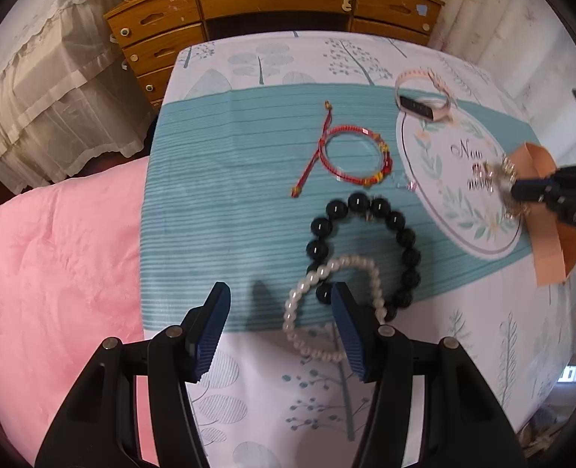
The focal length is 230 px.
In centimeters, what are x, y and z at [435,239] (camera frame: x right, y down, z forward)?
(12.2, 0.6, 16.3)

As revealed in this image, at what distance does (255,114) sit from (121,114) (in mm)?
911

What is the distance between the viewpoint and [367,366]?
67 millimetres

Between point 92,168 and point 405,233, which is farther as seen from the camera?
point 92,168

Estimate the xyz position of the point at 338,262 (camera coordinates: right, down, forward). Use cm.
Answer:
(3.1, 1.8, 13.8)

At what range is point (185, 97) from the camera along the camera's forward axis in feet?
0.673

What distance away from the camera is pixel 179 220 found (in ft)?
0.545

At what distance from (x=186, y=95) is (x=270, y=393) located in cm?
29.6

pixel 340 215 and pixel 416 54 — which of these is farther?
pixel 416 54

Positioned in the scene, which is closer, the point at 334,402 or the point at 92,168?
the point at 334,402

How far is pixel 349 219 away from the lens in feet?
0.548

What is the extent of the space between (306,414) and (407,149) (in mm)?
240

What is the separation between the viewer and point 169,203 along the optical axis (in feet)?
0.558

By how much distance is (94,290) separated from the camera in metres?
0.262

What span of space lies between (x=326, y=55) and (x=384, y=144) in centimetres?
16.5

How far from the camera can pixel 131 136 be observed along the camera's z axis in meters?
0.779

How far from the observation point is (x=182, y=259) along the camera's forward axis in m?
0.158
